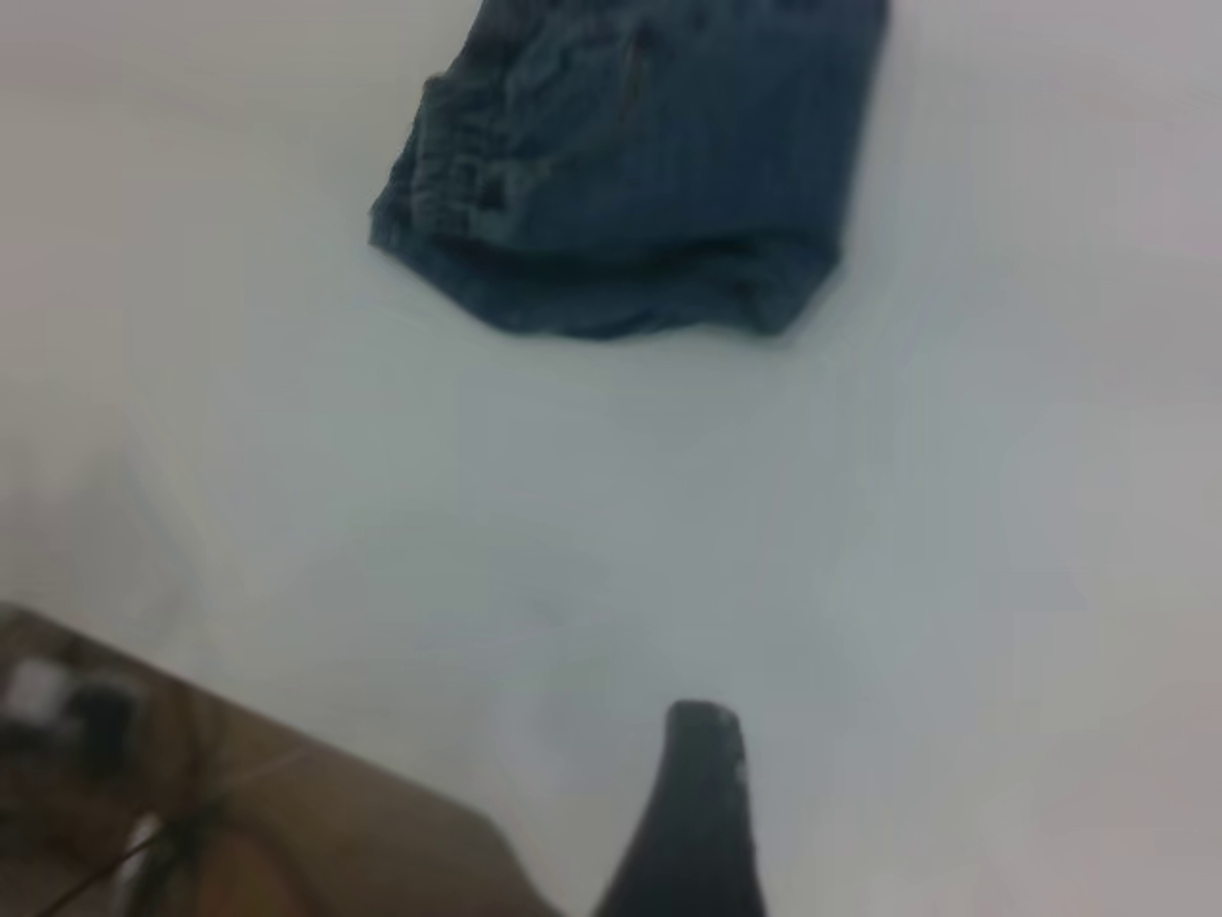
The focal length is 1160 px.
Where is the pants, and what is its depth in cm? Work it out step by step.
Location: (629, 170)
Endpoints: (392, 170), (852, 170)
Size in the image = 852 - 392 = 460 px
Actual size ≈ 25.9 cm
Depth = focal length × actual size / size in the image = 1160 × 25.9 / 460 = 65.3 cm
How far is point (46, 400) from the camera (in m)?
0.70
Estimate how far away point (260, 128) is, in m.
0.73
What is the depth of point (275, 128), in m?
0.72
